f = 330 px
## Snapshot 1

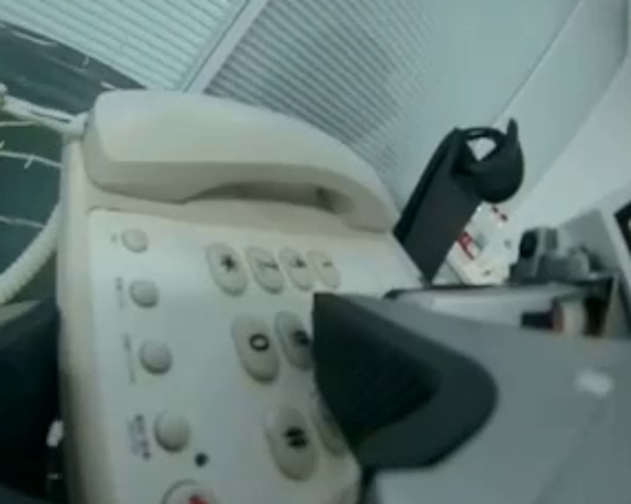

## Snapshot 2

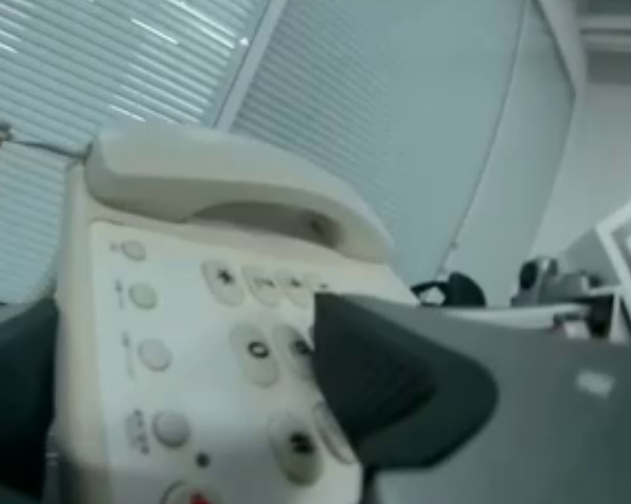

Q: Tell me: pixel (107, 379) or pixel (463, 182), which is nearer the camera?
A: pixel (107, 379)
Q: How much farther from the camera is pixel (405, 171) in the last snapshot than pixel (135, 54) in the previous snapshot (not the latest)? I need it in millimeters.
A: 675 mm
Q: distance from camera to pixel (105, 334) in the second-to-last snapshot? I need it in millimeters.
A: 81 mm
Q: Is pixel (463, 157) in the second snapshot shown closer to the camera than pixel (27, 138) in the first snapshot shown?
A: no
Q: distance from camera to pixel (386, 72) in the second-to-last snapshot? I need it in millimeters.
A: 890 mm
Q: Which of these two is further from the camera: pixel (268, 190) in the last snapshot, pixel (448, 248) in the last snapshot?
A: pixel (448, 248) in the last snapshot
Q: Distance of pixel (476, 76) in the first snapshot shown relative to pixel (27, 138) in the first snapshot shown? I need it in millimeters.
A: 1371 mm
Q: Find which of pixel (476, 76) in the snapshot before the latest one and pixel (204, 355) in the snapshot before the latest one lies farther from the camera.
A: pixel (476, 76) in the snapshot before the latest one
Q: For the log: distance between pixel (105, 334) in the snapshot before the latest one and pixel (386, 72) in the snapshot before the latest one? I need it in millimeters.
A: 993 mm
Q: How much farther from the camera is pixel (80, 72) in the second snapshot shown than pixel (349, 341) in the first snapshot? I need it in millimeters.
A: 327 mm
